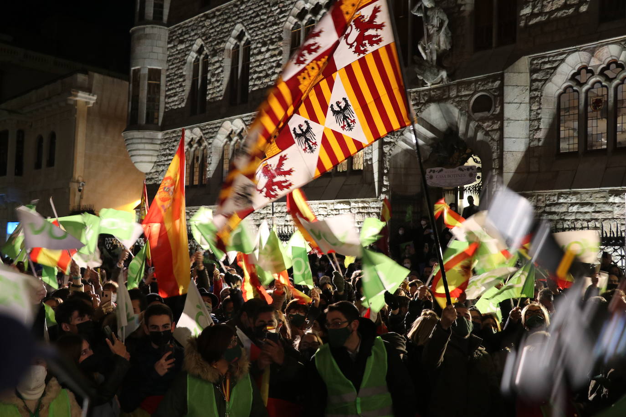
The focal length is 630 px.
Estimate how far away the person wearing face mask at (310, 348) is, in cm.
435.5
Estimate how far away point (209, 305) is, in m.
6.740
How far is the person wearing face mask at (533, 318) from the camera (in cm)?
453.5
